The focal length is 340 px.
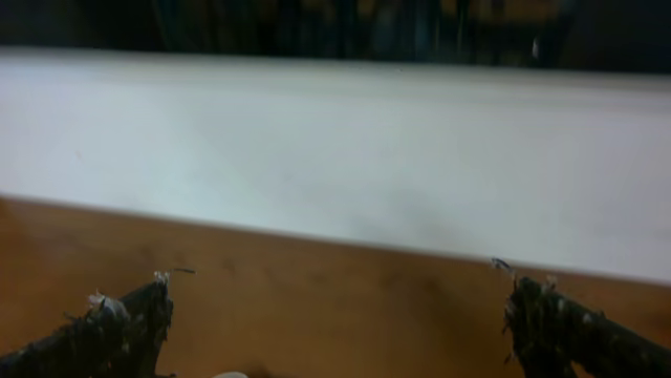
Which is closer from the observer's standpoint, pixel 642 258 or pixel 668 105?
pixel 668 105

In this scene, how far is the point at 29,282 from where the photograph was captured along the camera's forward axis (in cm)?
69.1

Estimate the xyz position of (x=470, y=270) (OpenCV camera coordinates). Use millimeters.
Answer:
(279, 168, 687)

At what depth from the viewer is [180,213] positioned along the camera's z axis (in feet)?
2.700

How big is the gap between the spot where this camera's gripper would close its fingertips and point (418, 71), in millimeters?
490

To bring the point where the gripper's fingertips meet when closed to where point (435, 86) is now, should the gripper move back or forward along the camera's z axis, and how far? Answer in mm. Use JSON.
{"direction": "forward", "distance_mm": 413}

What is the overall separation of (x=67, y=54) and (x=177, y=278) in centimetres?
47.3

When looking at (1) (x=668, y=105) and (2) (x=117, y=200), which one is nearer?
(1) (x=668, y=105)

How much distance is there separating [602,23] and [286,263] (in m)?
0.653

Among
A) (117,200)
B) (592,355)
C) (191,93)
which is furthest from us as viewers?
(117,200)

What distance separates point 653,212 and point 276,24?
0.704 m

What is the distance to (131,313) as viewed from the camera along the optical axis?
81 millimetres

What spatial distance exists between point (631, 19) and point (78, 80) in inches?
35.19

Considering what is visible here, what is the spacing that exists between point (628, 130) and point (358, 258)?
0.499 metres

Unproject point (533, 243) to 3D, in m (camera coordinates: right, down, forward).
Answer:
(0.397, 0.110, 0.667)

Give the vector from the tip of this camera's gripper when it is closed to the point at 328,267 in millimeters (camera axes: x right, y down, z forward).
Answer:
(-7, 130, 608)

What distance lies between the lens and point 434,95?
516 mm

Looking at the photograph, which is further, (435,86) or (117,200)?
(117,200)

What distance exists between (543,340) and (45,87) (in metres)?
0.864

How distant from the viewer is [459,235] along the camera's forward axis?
692mm

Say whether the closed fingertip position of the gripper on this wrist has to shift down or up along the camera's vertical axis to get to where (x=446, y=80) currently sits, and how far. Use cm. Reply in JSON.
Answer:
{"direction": "up", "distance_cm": 19.3}

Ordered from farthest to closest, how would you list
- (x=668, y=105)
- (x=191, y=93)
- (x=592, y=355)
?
1. (x=191, y=93)
2. (x=668, y=105)
3. (x=592, y=355)

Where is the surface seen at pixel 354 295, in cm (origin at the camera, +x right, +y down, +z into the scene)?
(4.3, 20.8, 65.2)

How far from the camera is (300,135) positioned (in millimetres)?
611

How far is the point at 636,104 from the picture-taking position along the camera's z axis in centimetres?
46.9

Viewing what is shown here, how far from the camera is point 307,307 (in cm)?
63.6

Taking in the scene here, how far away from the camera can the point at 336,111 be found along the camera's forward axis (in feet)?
1.856
